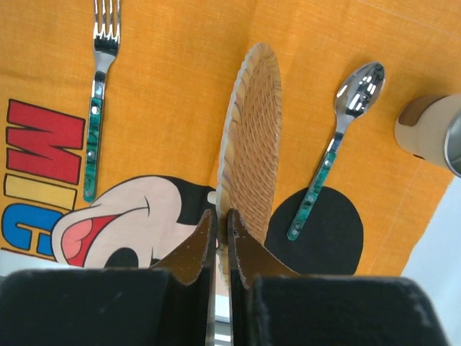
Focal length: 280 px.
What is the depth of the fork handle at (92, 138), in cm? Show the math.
True size ≈ 11.4 cm
Opposite edges: (88, 202), (96, 98)
Size in pixels = √((96 − 88)² + (202 − 98)²) = 104 px
Distance from the camera = focal length × true size / size in pixels = 280 × 11.4 / 104 = 30.7 cm
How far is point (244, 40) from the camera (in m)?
0.276
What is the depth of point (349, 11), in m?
0.276
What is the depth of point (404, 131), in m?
0.299
